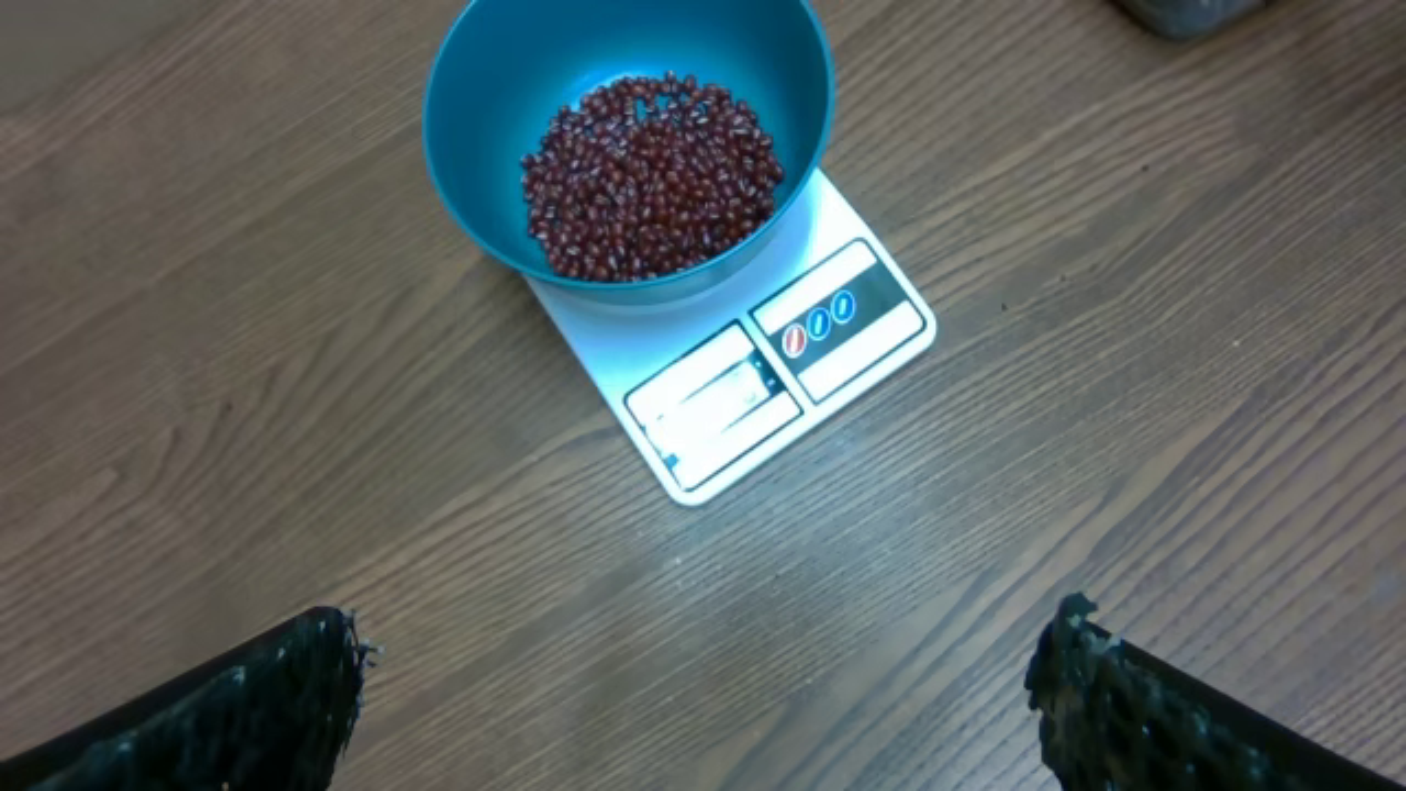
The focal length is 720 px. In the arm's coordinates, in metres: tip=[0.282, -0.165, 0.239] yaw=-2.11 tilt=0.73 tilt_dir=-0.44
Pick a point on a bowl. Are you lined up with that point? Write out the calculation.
Bowl: at (473, 132)
Going straight down, the gripper lands at: (748, 610)
Error right in the image ~ -0.120 m
Error up in the image ~ 0.206 m
Image right, in the arm's axes = (cos(yaw), sin(yaw)) = (cos(-2.11), sin(-2.11)) = (-0.513, -0.858)
Image up, in the arm's axes = (-sin(yaw), cos(yaw)) = (0.858, -0.513)
Move = error right * image right + error up * image up = -0.120 * (-0.513, -0.858) + 0.206 * (0.858, -0.513) = (0.238, -0.003) m
Target = tip + move = (0.282, -0.165) + (0.238, -0.003) = (0.520, -0.168) m
Distance to move = sqrt(0.238**2 + (-0.003)**2) = 0.238 m
Lined up (within 0.02 m)? 0.238 >= 0.02, so no
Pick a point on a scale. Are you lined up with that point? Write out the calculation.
Scale: at (770, 385)
Going straight down, the gripper lands at: (748, 610)
Error right in the image ~ 0.011 m
Error up in the image ~ 0.104 m
Image right, in the arm's axes = (cos(yaw), sin(yaw)) = (cos(-2.11), sin(-2.11)) = (-0.513, -0.858)
Image up, in the arm's axes = (-sin(yaw), cos(yaw)) = (0.858, -0.513)
Move = error right * image right + error up * image up = 0.011 * (-0.513, -0.858) + 0.104 * (0.858, -0.513) = (0.084, -0.063) m
Target = tip + move = (0.282, -0.165) + (0.084, -0.063) = (0.366, -0.228) m
Distance to move = sqrt(0.084**2 + (-0.063)**2) = 0.105 m
Lined up (within 0.02 m)? 0.105 >= 0.02, so no
